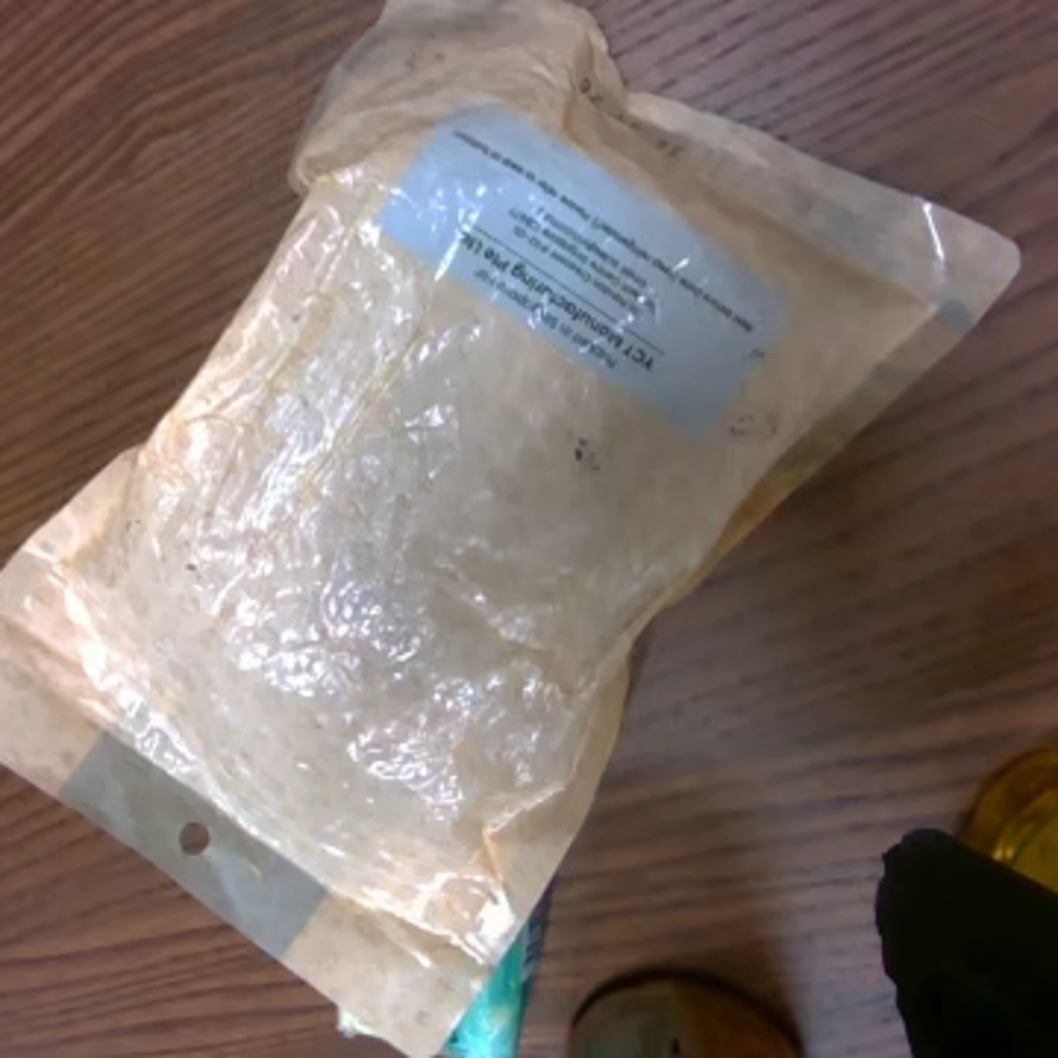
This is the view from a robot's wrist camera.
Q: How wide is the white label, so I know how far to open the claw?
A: 3.1cm
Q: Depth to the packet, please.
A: 18.7cm
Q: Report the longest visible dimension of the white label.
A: 7.6cm
